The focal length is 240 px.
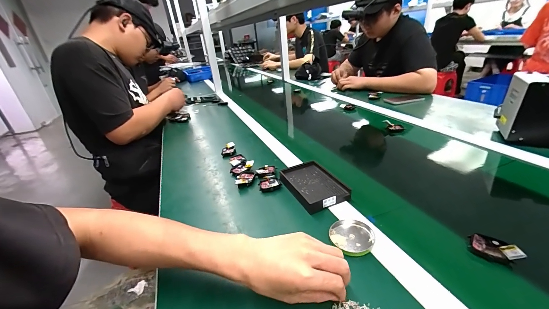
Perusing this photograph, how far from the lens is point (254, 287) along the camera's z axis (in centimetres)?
28.2

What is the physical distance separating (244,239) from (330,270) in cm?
11.2

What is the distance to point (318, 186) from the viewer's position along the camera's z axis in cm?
49.1

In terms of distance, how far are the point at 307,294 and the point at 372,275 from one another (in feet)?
0.328

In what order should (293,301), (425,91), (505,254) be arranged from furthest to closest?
1. (425,91)
2. (505,254)
3. (293,301)

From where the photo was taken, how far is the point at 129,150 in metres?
0.893

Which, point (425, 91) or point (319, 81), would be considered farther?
point (319, 81)

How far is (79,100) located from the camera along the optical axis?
2.476ft

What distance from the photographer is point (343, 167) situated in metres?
0.679

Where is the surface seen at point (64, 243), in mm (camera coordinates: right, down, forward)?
(-225, 95, 262)

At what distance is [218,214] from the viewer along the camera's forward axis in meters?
0.466

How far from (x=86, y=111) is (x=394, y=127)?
3.126 ft

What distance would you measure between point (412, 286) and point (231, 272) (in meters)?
0.225

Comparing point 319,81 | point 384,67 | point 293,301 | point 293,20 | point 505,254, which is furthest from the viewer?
point 293,20

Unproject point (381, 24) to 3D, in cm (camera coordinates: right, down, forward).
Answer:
(47.3, -57.9, 108.7)

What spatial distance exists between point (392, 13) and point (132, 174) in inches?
49.02

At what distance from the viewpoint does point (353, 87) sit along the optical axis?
115.6 cm

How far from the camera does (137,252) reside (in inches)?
12.25

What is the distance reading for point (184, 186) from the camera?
0.576 metres

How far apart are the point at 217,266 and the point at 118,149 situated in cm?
77.1

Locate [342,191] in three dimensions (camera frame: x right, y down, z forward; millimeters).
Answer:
(128, 70, 463)

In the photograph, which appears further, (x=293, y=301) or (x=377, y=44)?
(x=377, y=44)

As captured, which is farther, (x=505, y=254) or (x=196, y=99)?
(x=196, y=99)
